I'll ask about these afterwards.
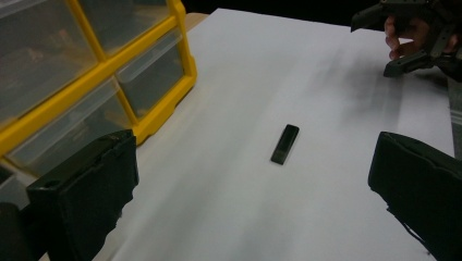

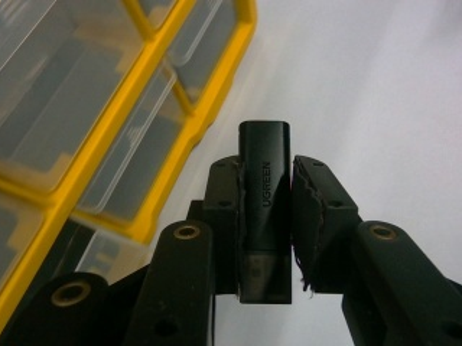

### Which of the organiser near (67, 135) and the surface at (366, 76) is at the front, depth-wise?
organiser near (67, 135)

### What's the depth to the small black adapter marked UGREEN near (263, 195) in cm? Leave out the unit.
9.3

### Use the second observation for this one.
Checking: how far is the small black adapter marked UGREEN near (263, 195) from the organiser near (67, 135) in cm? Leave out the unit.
13.0

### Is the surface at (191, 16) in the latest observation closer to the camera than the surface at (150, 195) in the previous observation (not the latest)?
Yep.

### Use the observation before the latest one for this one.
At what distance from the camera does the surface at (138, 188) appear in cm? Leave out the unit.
27.5

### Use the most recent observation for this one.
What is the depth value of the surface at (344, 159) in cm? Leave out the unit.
28.1

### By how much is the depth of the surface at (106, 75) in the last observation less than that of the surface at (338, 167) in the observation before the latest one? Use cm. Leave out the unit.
9.7

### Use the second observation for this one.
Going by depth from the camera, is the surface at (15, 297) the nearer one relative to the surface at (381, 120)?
Yep.

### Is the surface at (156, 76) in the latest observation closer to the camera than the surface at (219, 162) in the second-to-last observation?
Yep.

